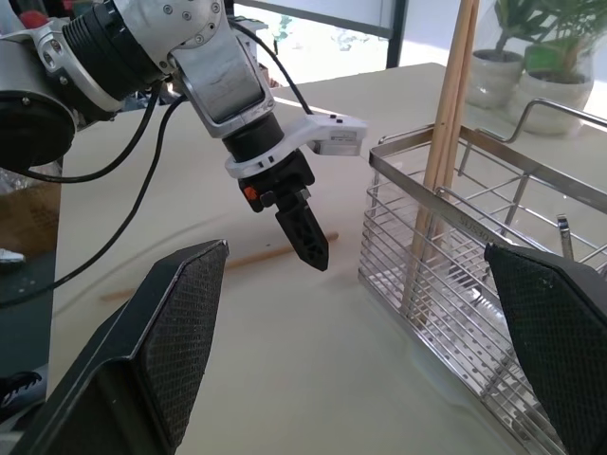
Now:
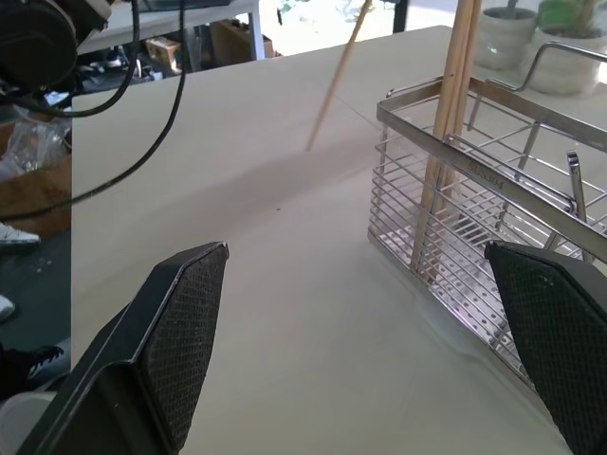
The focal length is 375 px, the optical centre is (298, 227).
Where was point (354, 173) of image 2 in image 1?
[345, 210]
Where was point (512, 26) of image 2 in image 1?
[500, 68]
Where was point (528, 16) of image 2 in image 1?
[515, 59]
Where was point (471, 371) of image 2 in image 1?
[461, 424]
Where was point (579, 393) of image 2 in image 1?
on the gripper
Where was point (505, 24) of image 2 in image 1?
[493, 66]
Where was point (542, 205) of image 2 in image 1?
hidden
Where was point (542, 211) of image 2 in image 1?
hidden
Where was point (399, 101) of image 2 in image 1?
[391, 148]
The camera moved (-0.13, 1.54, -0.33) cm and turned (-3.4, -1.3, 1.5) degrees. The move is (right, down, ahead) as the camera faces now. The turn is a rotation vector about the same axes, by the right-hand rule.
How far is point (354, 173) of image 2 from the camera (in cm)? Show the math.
Same point in image 1: (345, 210)
Lens distortion: small
With the camera's turn undone = (345, 210) rotated by (3.4, 1.3, -1.5) degrees = (353, 186)
Disparity in y = 186 − 173 = 13 px
Pixels from centre = 186 − 227 = -41 px
Depth = (focal length × move down − pixels from centre × move ahead) ÷ disparity = (375 × 1.54 − (-41) × (-0.33)) ÷ 13 = (577.5 − 13.53) ÷ 13 = 563.97 ÷ 13 = 43.4 cm
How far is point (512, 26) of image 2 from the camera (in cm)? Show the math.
Same point in image 1: (500, 68)
Lens distortion: small
With the camera's turn undone = (500, 68) rotated by (3.4, 1.3, -1.5) degrees = (512, 33)
Disparity in y = 33 − 26 = 7 px, too small to triangulate
Depth by eye ≈ 59.5 cm
